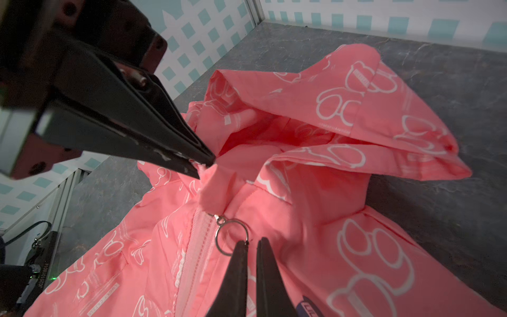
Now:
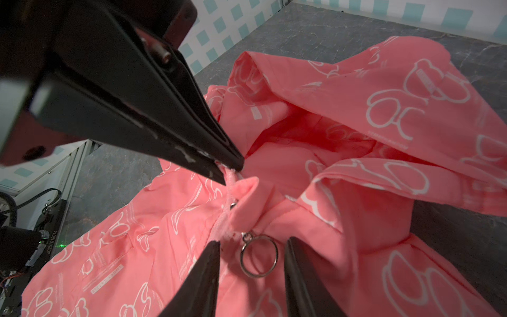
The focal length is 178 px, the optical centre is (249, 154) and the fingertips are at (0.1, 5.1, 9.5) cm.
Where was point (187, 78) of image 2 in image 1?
[163, 96]
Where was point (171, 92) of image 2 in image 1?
[147, 108]
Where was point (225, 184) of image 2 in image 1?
[199, 177]
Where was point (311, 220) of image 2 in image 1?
[268, 198]
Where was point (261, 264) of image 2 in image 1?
[235, 244]
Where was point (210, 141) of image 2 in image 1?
[183, 144]
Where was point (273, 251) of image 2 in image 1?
[244, 232]
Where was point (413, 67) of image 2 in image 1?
[350, 68]
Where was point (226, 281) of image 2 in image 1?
[210, 266]
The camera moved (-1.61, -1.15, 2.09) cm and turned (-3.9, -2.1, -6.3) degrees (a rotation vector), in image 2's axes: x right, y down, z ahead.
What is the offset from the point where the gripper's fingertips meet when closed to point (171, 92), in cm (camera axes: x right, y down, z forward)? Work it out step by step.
Same point in image 1: (147, 108)
Lens distortion: small, but non-square pixels can throw off triangulation
Estimated depth ≈ 7.5 cm
Right of the camera = (x - centre x) · depth / focal length = (171 - 249) · 7.5 / 178 = -3.3 cm
Down from the camera = (y - centre y) · depth / focal length = (92 - 154) · 7.5 / 178 = -2.6 cm
Offset = (right, down, depth) - fingertips = (-3.3, -2.6, 7.5) - (0.1, 5.1, 9.5) = (-3.4, -7.7, -2.0) cm
Would the fingertips close on that exact spot? no
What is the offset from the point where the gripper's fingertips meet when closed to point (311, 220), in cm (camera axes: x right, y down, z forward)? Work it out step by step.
Same point in image 1: (268, 198)
Lens distortion: small
Corrected for the turn = (268, 198) rotated by (3.9, 2.1, 6.3) degrees = (270, 188)
Shift in x = 270 - 311 = -41 px
Pixels from centre = 270 - 249 = 21 px
Depth = (focal length · move right - pixels from centre · move ahead) / shift = (178 · (-1.61) - 21 · 2.09) / (-41) = (-286.58 - 43.89) / (-41) = -330.47 / (-41) = 8.1 cm
Right of the camera ≈ 2.8 cm
Down from the camera ≈ 2.8 cm
Offset = (right, down, depth) - fingertips = (2.8, 2.8, 8.1) - (0.1, 5.1, 9.5) = (2.7, -2.3, -1.4) cm
Would the fingertips close on that exact spot? no
